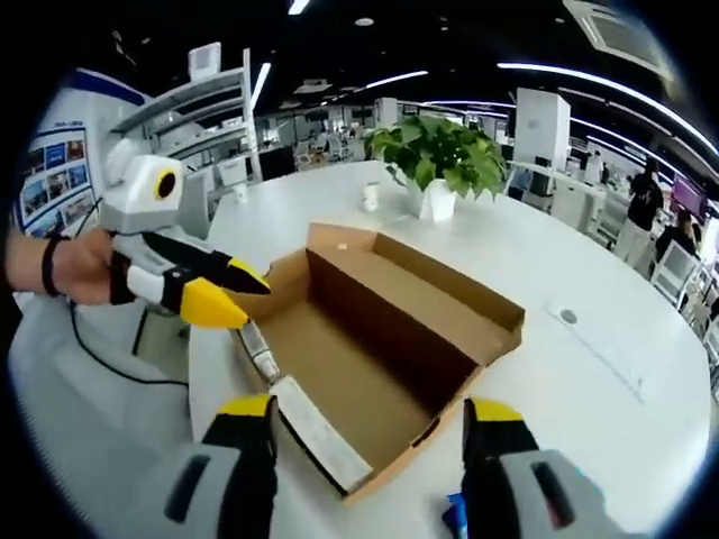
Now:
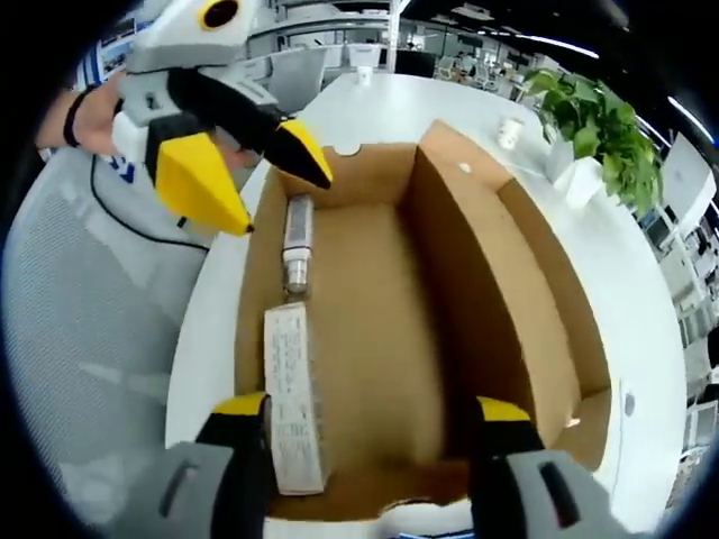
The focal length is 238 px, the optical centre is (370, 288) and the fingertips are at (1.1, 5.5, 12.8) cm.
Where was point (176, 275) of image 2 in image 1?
[168, 413]
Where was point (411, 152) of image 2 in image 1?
[303, 254]
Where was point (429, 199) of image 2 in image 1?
[329, 280]
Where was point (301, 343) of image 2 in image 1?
[303, 396]
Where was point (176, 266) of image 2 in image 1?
[166, 405]
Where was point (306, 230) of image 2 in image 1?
[261, 339]
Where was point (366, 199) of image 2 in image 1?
[288, 302]
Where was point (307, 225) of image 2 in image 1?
[259, 335]
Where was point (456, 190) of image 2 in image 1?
[343, 266]
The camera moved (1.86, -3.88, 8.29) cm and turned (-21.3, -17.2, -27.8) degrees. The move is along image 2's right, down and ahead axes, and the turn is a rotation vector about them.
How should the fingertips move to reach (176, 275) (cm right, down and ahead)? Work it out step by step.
Match in image 1: (168, 413)
Lens distortion: too large to triangulate
Estimated depth ≈ 20.5 cm
Right of the camera ≈ -22.1 cm
Down from the camera ≈ -1.5 cm
From the fingertips = (right, down, depth) − fingertips = (-22.1, -1.5, 20.5) − (1.1, 5.5, 12.8) = (-23.2, -7.0, 7.7) cm
Would closing now pinch that exact spot? no
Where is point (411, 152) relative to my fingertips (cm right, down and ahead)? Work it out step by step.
Match in image 1: (303, 254)
Lens distortion: too large to triangulate
Estimated depth ≈ 22.1 cm
Right of the camera ≈ 4.4 cm
Down from the camera ≈ -14.7 cm
From the fingertips = (right, down, depth) − fingertips = (4.4, -14.7, 22.1) − (1.1, 5.5, 12.8) = (3.3, -20.2, 9.3) cm
Would closing now pinch that exact spot? no
